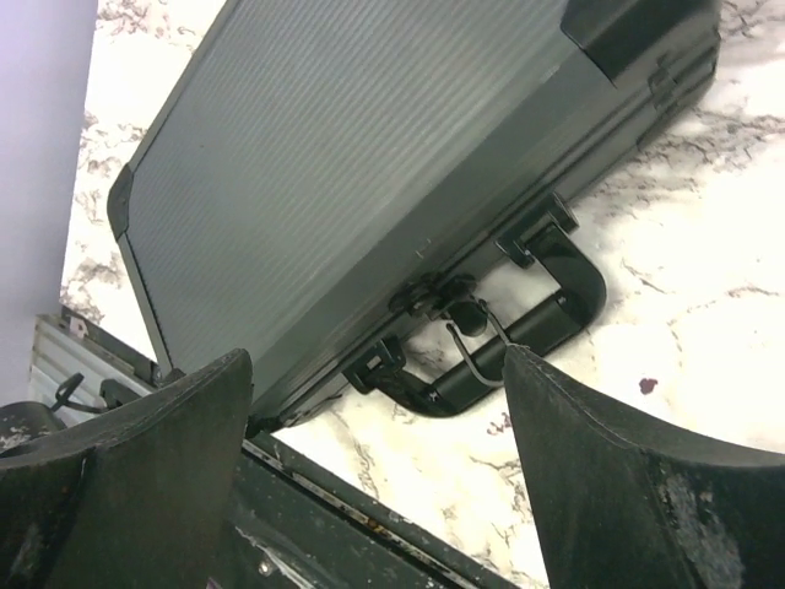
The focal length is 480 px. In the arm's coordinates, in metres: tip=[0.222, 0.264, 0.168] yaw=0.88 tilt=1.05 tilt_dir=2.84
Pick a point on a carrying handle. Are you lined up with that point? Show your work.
Carrying handle: at (566, 313)
Spot straight below the gripper: (534, 343)
Error right in the image ≈ 0.023 m
Error up in the image ≈ 0.016 m
Image right, in the arm's axes = (cos(yaw), sin(yaw)) = (cos(0.88), sin(0.88)) = (0.637, 0.771)
Image up, in the arm's axes = (-sin(yaw), cos(yaw)) = (-0.771, 0.637)
Move = error right × image right + error up × image up = 0.023 × (0.637, 0.771) + 0.016 × (-0.771, 0.637) = (0.002, 0.028) m
Target = tip + move = (0.222, 0.264) + (0.002, 0.028) = (0.224, 0.292) m
Distance to move = √(0.002² + 0.028²) = 0.028 m
Lined up (within 0.02 m)? 0.028 ≥ 0.02, so no
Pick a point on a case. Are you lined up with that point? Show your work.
Case: at (345, 158)
Spot straight below the gripper: (534, 343)
Error right in the image ≈ -0.053 m
Error up in the image ≈ 0.089 m
Image right, in the arm's axes = (cos(yaw), sin(yaw)) = (cos(0.88), sin(0.88)) = (0.637, 0.771)
Image up, in the arm's axes = (-sin(yaw), cos(yaw)) = (-0.771, 0.637)
Move = error right × image right + error up × image up = -0.053 × (0.637, 0.771) + 0.089 × (-0.771, 0.637) = (-0.102, 0.016) m
Target = tip + move = (0.222, 0.264) + (-0.102, 0.016) = (0.120, 0.280) m
Distance to move = √((-0.102)² + 0.016²) = 0.103 m
Lined up (within 0.02 m)? 0.103 ≥ 0.02, so no
